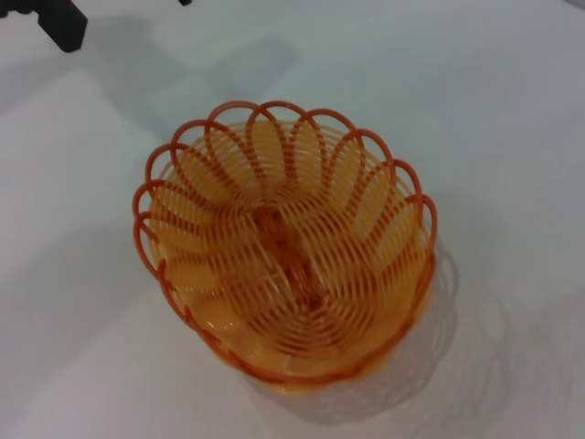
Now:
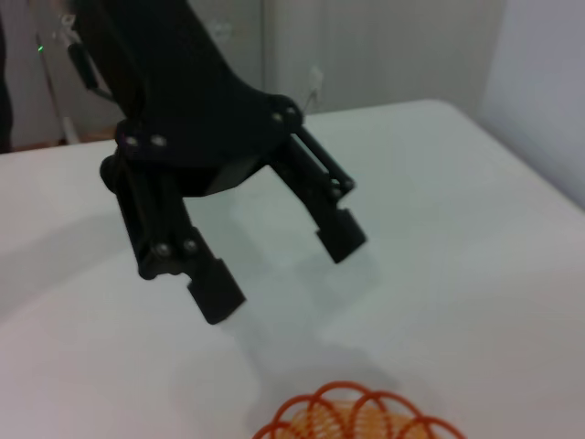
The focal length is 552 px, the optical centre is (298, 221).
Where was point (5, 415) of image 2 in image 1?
out of view
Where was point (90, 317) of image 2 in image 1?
[6, 141]
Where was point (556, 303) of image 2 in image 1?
[444, 36]
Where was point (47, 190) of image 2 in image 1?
out of view
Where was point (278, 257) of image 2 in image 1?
[178, 59]
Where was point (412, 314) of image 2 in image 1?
[311, 74]
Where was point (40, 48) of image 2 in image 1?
out of view
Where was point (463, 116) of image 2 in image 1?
out of view
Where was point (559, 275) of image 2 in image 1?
[447, 14]
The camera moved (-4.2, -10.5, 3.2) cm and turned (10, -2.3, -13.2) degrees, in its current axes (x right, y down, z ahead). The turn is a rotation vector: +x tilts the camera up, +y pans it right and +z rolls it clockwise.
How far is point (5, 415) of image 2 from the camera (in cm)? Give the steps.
In image 1: out of view, so can't triangulate
Depth ≈ 34.8 cm
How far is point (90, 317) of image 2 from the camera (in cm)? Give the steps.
In image 1: (6, 141)
Lens distortion: small
With the camera's turn undone = (6, 141) rotated by (-10, 2.3, 13.2) degrees = (53, 178)
Parallax in y = 178 - 317 = -139 px
Pixels from centre = 178 - 221 = -43 px
Depth = (focal length · move down - pixels from centre · move ahead) / parallax = (552 · (-10.5) - (-43) · 3.2) / (-139) = (-5796 - (-137.6)) / (-139) = -5658.4 / (-139) = 40.7 cm
